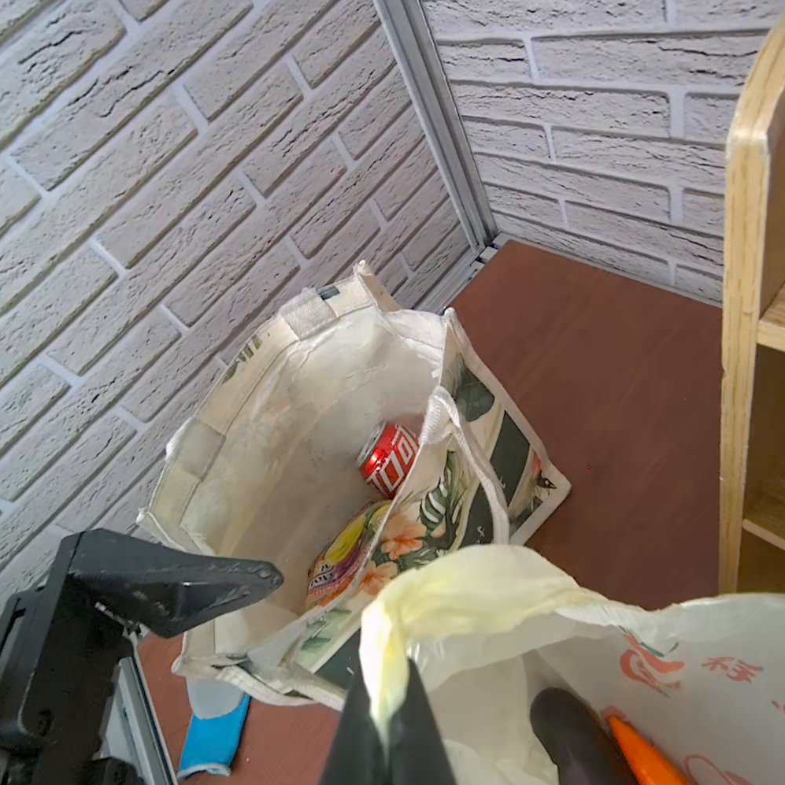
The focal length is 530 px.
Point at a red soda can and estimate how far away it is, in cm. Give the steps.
Location: (386, 459)
Edge pixels: (370, 484), (405, 428)
Span in the image = √((405 − 370)² + (484 − 428)²) = 66 px
Real span ≈ 5.9 cm
Depth = focal length × real span ÷ span in the image = 530 × 5.9 ÷ 66 = 47.4 cm
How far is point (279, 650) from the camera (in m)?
0.303
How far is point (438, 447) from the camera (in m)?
0.322
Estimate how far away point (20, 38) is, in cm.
43.5
